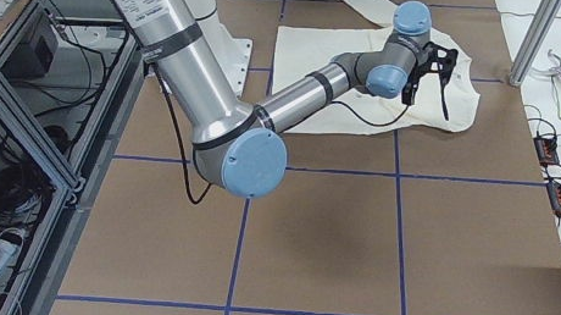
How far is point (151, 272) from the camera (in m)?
1.073
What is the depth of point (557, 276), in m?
1.070
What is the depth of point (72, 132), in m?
2.292
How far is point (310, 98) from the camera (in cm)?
95.0
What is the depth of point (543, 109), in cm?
153.6
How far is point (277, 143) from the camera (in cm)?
73.0
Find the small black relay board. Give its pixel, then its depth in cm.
(546, 148), 138.2 cm
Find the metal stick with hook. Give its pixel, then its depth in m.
(559, 71), 1.629 m
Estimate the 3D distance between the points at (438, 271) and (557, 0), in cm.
77.4
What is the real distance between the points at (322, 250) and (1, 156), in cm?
190.5
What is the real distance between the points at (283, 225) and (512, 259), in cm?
56.9
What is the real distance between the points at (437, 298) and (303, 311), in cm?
31.0
